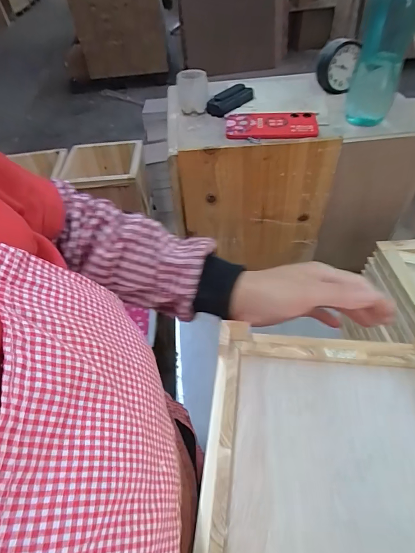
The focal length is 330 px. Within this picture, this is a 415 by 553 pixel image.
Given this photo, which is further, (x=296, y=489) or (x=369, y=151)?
(x=369, y=151)

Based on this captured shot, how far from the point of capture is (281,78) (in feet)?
2.598

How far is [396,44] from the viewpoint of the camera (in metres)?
0.520

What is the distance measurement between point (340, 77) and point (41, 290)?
789mm

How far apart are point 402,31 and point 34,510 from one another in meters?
0.707

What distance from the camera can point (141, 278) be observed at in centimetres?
33.0

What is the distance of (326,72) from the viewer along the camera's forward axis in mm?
688

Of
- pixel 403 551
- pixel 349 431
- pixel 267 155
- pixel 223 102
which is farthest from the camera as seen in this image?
pixel 223 102

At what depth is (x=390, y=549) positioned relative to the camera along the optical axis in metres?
0.220

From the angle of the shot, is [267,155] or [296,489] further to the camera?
[267,155]

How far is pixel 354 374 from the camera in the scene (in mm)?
301

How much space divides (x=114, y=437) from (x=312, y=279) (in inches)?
8.50

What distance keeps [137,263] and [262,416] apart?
183 mm

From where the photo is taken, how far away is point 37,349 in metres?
0.147

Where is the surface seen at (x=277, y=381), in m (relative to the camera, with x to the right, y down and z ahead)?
(0.064, 0.095, 0.300)

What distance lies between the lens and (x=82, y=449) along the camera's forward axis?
0.144m

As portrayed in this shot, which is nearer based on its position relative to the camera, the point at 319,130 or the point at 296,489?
the point at 296,489

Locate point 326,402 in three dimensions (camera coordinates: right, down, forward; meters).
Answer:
(0.105, 0.111, 0.289)

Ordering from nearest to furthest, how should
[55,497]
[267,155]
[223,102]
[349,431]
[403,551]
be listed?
[55,497] → [403,551] → [349,431] → [267,155] → [223,102]

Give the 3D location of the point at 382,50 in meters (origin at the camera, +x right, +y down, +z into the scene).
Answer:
(0.291, -0.376, 0.546)

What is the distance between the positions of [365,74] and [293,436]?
620 millimetres

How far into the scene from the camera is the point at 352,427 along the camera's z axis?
0.276 metres
